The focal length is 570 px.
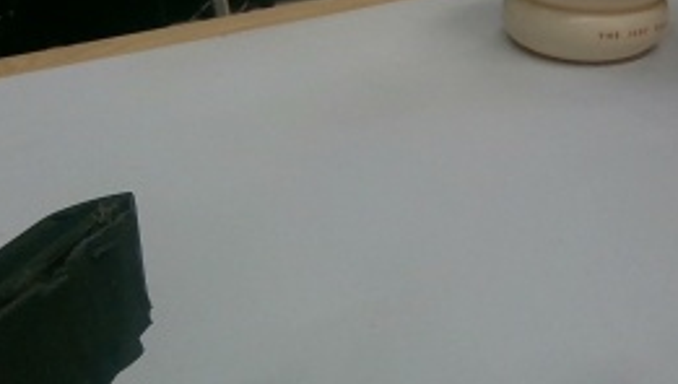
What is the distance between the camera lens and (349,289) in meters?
0.207

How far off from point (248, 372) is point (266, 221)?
0.075m

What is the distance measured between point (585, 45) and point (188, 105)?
23.6 centimetres

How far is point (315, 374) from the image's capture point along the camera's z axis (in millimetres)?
180

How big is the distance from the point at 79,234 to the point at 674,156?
263 millimetres

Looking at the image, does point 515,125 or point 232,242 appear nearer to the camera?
point 232,242

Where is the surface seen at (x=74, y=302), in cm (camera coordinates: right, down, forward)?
(-3.3, 1.4, 7.2)

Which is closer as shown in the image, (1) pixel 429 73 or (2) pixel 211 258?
(2) pixel 211 258

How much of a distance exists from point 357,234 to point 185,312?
72mm

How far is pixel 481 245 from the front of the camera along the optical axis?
220 millimetres

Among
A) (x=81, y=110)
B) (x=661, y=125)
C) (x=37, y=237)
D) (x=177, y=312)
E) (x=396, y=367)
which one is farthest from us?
(x=81, y=110)

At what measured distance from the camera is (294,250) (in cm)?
22.7

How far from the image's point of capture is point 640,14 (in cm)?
31.8

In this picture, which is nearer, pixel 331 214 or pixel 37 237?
pixel 37 237

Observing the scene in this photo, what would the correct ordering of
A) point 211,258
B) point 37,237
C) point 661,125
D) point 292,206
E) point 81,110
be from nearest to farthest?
point 37,237 → point 211,258 → point 292,206 → point 661,125 → point 81,110

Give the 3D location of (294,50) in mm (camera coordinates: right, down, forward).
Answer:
(-30, -96, 386)

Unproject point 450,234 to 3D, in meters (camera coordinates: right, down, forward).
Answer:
(0.045, 0.017, 0.226)

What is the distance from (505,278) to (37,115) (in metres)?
0.281

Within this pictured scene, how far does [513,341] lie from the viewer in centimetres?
18.3

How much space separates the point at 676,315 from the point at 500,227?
7.1 centimetres

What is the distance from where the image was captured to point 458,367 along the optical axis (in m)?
0.177

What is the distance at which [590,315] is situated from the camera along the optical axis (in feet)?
0.617

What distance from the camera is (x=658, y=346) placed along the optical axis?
17.6 cm
